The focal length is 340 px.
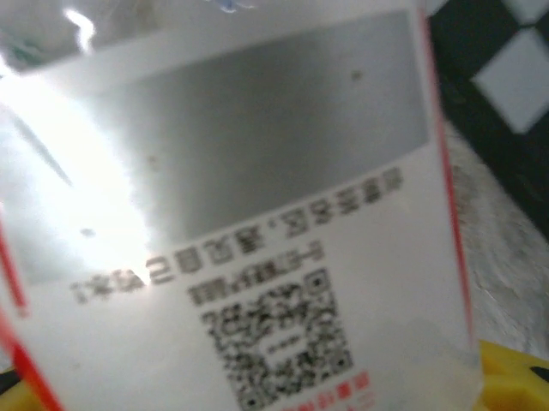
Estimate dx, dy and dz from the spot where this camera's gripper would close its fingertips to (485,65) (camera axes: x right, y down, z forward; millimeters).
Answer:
(108, -109, 79)

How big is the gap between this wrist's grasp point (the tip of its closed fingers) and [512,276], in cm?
21.6

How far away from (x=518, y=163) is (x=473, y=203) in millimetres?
40

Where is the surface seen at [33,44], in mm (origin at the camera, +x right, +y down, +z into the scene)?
(-129, -87, 177)

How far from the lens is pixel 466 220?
223 millimetres

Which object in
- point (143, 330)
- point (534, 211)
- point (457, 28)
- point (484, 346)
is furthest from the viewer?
point (534, 211)

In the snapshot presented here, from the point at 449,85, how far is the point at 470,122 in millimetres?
28

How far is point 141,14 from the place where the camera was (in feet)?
0.605

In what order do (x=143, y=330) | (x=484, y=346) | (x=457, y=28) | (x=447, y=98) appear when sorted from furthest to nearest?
(x=447, y=98) > (x=457, y=28) > (x=484, y=346) > (x=143, y=330)

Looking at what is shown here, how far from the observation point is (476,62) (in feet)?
0.563

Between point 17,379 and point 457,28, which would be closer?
point 17,379

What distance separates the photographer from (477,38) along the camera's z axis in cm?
17.0

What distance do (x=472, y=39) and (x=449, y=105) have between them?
40 millimetres

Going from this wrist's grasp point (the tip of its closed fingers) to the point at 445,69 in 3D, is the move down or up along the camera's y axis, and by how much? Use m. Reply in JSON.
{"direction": "up", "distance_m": 0.109}

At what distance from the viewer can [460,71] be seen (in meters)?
0.172

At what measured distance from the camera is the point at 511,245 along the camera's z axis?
23.0 cm

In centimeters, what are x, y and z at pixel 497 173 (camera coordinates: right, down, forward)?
(14.4, -2.1, 21.6)

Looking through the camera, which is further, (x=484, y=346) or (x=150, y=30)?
(x=150, y=30)

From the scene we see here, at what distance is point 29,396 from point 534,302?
292 mm

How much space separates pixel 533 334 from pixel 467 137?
15.3 centimetres

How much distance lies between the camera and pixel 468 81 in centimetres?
17.3

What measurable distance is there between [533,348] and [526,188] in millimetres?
124

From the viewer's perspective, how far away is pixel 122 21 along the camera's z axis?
7.22 inches

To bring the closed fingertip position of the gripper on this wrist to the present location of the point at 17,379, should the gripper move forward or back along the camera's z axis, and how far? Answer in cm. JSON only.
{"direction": "back", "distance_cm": 3.3}

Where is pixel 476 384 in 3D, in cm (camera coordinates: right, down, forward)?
(3.5, 3.1, 5.8)

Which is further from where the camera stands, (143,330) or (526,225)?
(526,225)

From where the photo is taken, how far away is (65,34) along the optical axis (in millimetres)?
180
